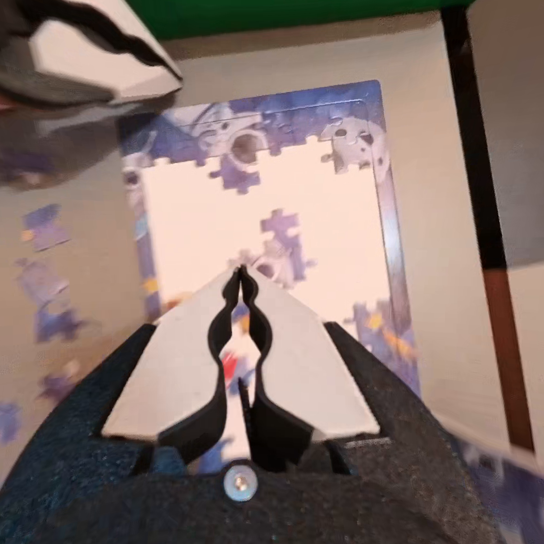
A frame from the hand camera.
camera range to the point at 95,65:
0.164 meters.
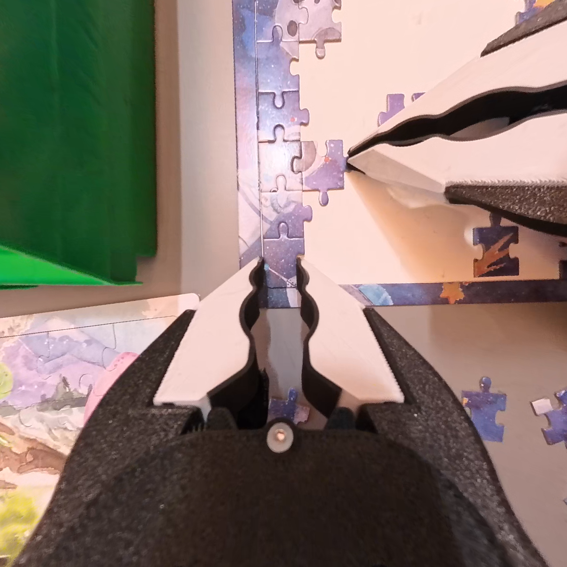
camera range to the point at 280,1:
0.153 meters.
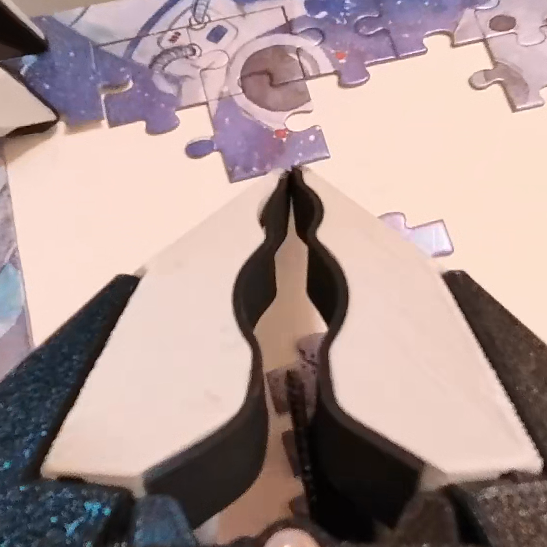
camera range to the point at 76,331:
0.086 meters.
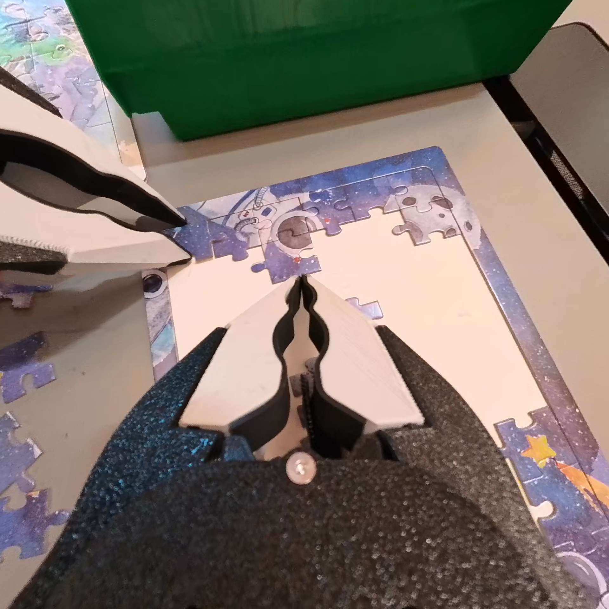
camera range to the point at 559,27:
0.216 meters.
